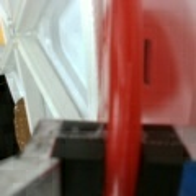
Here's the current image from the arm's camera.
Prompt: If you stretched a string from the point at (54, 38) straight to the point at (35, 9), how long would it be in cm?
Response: 2.0 cm

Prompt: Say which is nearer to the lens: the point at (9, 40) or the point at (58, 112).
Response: The point at (58, 112)

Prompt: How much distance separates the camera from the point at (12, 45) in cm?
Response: 16.4 cm

